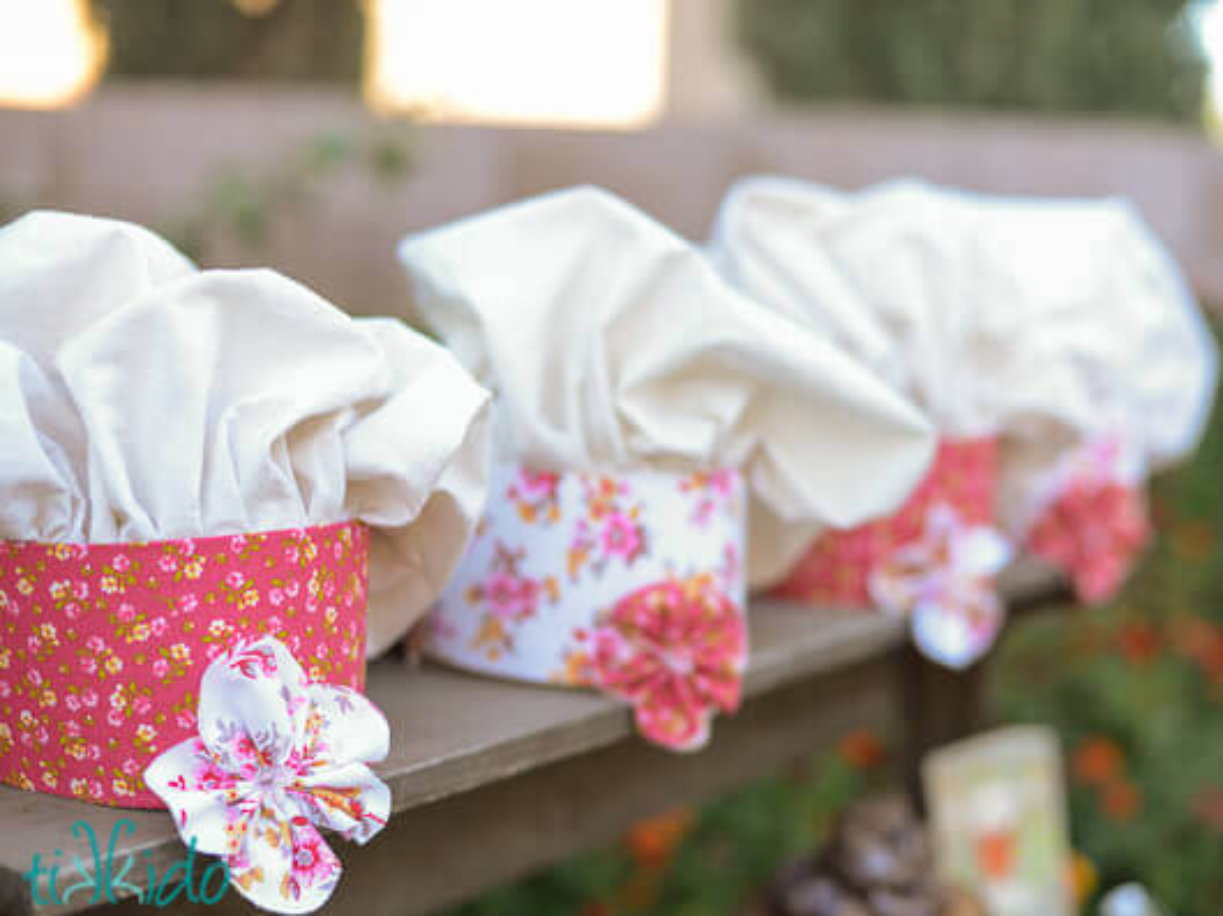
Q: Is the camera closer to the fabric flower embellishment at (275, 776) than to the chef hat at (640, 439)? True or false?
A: True
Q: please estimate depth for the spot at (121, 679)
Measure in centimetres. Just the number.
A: 93.9
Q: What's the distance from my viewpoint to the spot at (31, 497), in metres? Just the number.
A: 0.938
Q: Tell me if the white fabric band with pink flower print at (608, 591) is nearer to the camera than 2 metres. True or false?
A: True
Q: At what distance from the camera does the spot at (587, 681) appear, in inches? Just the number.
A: 45.1
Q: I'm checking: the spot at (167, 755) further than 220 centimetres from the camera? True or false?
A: False
